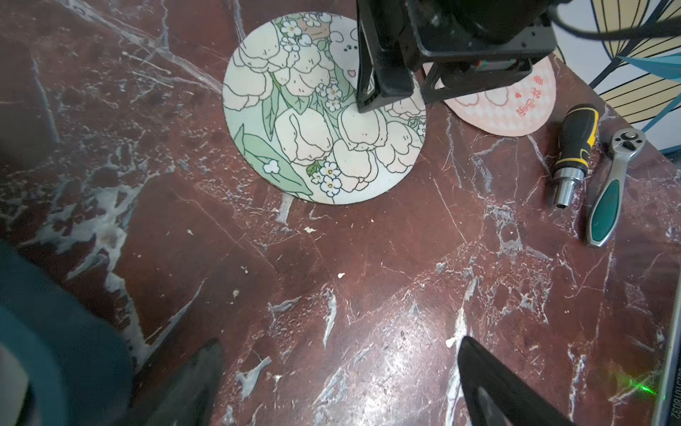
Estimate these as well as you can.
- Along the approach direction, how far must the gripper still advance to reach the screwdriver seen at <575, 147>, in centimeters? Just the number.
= 17.8
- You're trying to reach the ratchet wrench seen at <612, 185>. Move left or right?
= right
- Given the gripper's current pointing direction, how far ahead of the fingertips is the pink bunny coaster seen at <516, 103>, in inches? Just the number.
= 8.8
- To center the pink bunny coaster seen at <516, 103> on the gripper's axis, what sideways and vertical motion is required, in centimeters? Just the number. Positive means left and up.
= (-19.5, 6.9)
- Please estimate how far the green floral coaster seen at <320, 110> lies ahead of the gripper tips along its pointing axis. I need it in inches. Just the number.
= 6.3
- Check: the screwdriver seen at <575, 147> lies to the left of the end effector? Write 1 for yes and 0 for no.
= 0
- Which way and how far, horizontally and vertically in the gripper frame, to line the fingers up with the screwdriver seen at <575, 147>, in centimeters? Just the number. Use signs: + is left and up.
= (-23.6, 3.4)
